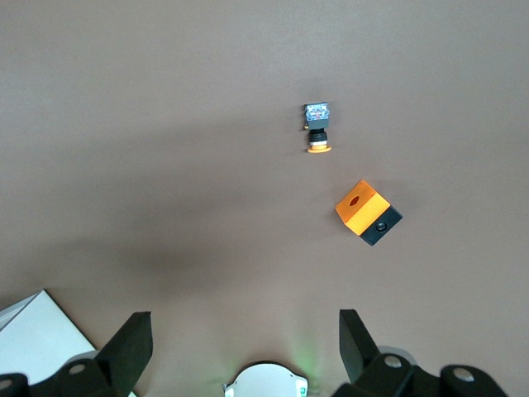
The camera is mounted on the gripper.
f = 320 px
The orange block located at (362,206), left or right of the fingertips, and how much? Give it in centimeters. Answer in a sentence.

In the left-right direction, the orange block located at (362,206) is displaced from the claw by 16.8cm right.

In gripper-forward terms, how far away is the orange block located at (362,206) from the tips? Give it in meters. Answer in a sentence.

Measured along the approach axis, the fingertips are short of the orange block located at (362,206) by 0.352m.

